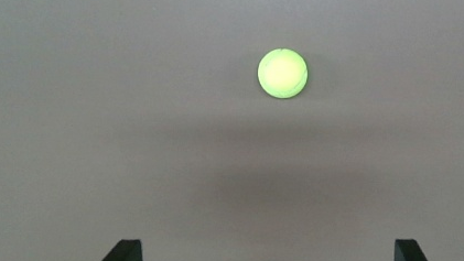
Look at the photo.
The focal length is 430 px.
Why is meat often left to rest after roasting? Resting lets the juices settle so that fewer run out when it is carved.
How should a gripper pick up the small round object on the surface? Centre the fingers over it, lower them close to the surface and close gently on its opposite edges.
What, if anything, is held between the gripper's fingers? Nothing
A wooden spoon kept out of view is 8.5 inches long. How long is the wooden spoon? 8.5 inches
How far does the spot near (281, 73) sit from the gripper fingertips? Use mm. The gap is 397 mm.
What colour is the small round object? It is a light yellow-green.
